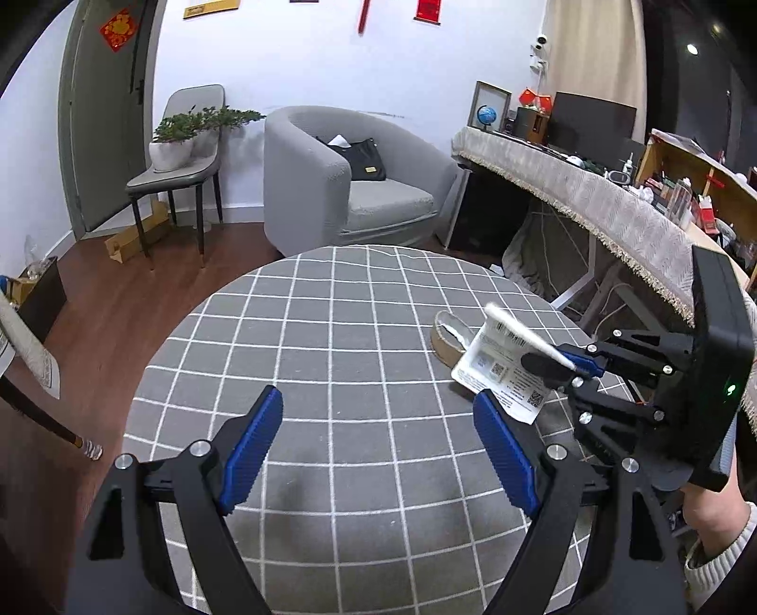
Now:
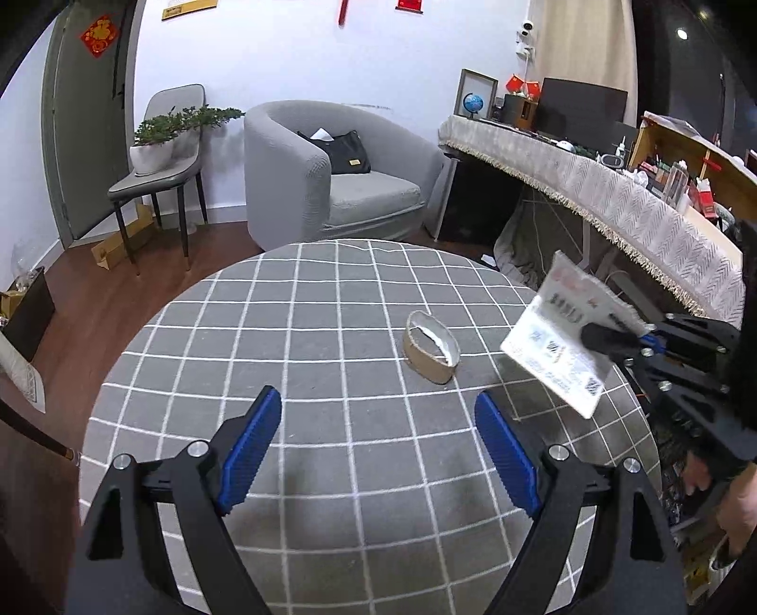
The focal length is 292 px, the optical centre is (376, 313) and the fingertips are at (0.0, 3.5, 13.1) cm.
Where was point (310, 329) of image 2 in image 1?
[348, 323]
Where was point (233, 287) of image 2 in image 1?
[275, 284]
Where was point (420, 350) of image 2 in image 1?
[447, 343]
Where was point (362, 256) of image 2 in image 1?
[390, 261]
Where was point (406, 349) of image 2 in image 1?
[434, 342]
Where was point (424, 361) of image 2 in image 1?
[449, 353]
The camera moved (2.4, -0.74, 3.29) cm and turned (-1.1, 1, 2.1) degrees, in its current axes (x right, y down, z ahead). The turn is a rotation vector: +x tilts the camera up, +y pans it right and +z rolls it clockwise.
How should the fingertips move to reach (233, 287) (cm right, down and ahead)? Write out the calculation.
In image 1: (275, 284)
Lens distortion: too large to triangulate
Depth by eye: about 24.8 cm
Right of the camera: about -13.3 cm
Down from the camera: about -2.4 cm
Offset = (right, down, depth) - fingertips = (-13.3, -2.4, 24.8) - (0.0, 3.5, 13.1) = (-13.3, -5.9, 11.7) cm
Would closing now pinch that exact spot? no
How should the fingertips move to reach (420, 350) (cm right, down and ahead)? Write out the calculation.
In image 1: (447, 343)
Lens distortion: too large to triangulate
Depth by eye: about 19.9 cm
Right of the camera = (x - centre x) * depth / focal length = (420 - 376) * 19.9 / 292 = 3.0 cm
Down from the camera = (y - centre y) * depth / focal length = (350 - 313) * 19.9 / 292 = 2.5 cm
Offset = (right, down, depth) - fingertips = (3.0, 2.5, 19.9) - (0.0, 3.5, 13.1) = (3.0, -1.0, 6.8) cm
Would closing now pinch that exact spot? no
